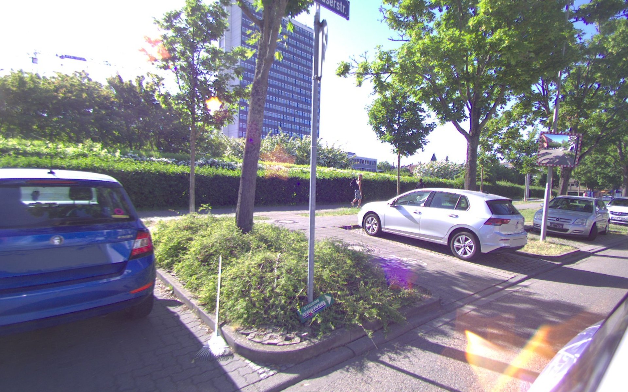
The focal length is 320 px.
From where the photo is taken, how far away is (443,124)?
10895 mm

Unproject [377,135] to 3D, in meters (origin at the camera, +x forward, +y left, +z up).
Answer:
(16.97, -3.57, 2.86)

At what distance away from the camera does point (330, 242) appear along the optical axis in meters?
7.56

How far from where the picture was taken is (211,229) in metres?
5.00

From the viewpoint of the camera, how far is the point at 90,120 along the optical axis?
19572 millimetres

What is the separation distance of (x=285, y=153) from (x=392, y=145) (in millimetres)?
22584

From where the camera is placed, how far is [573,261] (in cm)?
771

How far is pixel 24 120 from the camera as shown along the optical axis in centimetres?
1891

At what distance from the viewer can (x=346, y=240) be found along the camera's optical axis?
7.95 m

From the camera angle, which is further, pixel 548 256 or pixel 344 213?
pixel 344 213

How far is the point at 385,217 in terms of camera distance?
8.69 m

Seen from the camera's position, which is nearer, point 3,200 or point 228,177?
point 3,200

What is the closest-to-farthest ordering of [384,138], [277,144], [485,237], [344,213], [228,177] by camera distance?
[485,237] → [344,213] → [228,177] → [384,138] → [277,144]

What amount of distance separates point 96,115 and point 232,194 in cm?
1503

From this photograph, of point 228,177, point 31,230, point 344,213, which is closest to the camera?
point 31,230

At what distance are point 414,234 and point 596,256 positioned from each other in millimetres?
4972

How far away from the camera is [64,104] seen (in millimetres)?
20112

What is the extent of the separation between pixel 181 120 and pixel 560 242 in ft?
37.0

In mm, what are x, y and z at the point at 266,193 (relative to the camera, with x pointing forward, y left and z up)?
(15142, 2004, -35)

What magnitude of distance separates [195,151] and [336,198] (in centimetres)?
1067

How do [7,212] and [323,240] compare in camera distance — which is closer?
[7,212]

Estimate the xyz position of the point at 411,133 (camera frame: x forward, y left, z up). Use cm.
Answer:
(1593, -497, 278)

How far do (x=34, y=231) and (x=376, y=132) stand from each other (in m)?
15.9
